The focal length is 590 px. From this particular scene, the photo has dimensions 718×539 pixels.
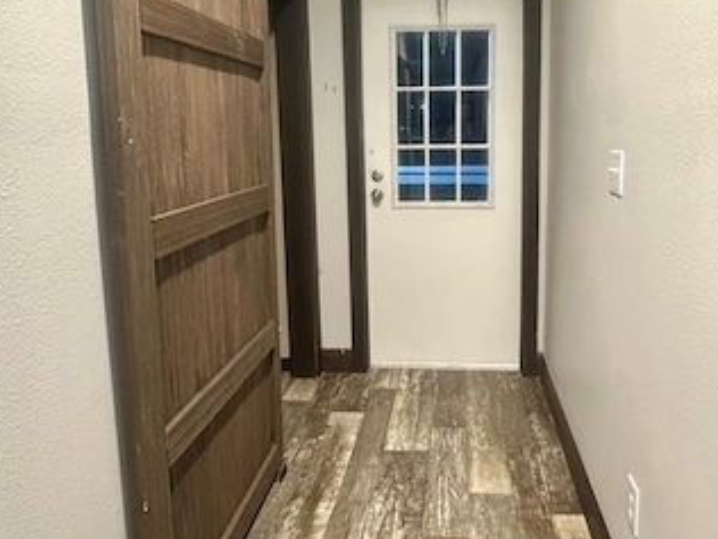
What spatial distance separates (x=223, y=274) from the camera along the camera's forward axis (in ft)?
5.72

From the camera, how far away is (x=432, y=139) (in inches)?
113

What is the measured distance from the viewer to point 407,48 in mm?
2796

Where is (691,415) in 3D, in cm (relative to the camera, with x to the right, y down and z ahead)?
(61, 26, 105)

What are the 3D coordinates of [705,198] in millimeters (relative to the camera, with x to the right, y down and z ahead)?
(610, -125, 963)

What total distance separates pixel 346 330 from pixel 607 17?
2034 millimetres

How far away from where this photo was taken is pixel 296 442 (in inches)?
101

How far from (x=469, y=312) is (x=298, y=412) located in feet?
3.19

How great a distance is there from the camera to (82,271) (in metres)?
1.18

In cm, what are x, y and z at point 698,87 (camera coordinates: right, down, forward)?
(62, -33, 97)

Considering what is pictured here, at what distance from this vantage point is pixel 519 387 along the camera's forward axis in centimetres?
291

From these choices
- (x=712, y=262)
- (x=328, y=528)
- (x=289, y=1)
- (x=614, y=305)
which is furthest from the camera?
(x=289, y=1)

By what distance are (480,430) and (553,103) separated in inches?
58.9

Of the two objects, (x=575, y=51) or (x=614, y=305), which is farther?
(x=575, y=51)

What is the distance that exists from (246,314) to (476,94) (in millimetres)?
1607

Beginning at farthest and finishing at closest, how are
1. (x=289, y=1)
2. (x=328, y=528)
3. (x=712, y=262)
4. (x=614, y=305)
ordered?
(x=289, y=1), (x=328, y=528), (x=614, y=305), (x=712, y=262)

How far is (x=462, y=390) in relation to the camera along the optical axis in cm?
292

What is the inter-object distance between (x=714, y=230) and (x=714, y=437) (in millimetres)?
343

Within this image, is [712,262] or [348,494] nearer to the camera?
[712,262]

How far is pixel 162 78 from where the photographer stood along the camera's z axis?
1332mm

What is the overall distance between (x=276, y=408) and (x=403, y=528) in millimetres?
609

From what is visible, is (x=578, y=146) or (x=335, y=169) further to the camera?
(x=335, y=169)

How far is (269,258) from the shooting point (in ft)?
6.91
